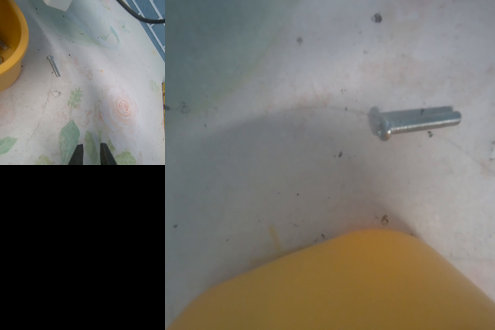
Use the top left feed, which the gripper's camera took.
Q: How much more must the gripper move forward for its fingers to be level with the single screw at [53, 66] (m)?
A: approx. 0.10 m
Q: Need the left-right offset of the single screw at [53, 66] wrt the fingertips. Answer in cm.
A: left 6 cm
